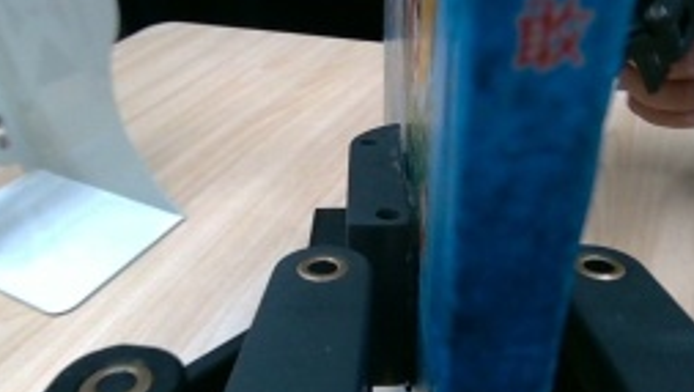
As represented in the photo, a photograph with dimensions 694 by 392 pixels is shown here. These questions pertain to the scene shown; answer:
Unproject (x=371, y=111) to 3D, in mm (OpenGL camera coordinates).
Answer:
(19, 62, -436)

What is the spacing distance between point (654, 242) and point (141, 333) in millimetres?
251

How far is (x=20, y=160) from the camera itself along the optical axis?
1.318 feet

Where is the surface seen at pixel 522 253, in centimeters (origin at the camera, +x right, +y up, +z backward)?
(1.6, -0.5, -5.2)

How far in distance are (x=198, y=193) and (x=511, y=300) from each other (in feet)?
1.090

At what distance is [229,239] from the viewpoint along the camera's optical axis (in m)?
0.329

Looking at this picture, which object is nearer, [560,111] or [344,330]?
[560,111]

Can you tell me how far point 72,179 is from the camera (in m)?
0.390

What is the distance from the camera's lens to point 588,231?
0.993 feet

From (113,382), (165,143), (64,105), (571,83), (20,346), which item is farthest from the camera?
(165,143)

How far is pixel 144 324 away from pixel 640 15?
0.818 ft

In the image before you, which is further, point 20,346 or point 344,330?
point 20,346

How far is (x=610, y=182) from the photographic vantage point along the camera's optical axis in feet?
1.099

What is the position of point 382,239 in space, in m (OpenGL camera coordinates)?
(0.005, -0.006, -0.086)

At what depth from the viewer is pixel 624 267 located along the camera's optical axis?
77mm

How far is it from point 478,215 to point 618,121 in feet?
1.252

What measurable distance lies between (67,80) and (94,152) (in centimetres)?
4.5

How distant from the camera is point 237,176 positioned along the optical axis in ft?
1.247

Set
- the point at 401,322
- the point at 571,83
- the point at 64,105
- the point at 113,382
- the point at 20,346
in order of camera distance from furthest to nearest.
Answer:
the point at 64,105 > the point at 20,346 > the point at 401,322 > the point at 113,382 > the point at 571,83

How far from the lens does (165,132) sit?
0.439m

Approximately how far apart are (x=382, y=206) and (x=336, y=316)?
0.027 meters

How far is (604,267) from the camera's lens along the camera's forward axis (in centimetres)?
7.8

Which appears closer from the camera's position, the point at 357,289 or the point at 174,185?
the point at 357,289
